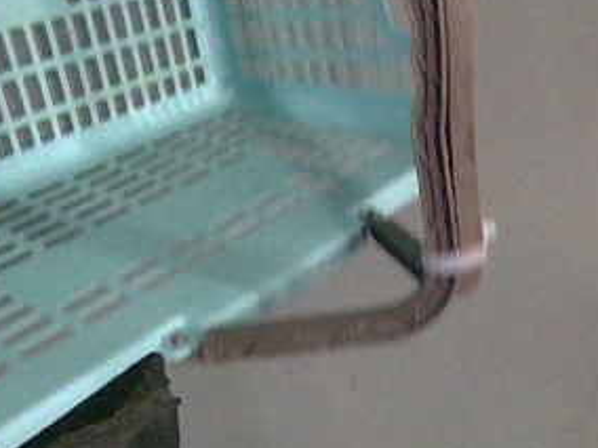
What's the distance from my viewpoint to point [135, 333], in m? 0.379 m, roughly.
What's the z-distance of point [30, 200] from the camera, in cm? Approximately 50.3 cm.
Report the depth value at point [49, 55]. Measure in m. It's 0.525 m away.
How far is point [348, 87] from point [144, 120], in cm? Looks like 13.5 cm.
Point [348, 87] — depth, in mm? Maybe 552 mm.
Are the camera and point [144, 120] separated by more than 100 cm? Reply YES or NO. NO
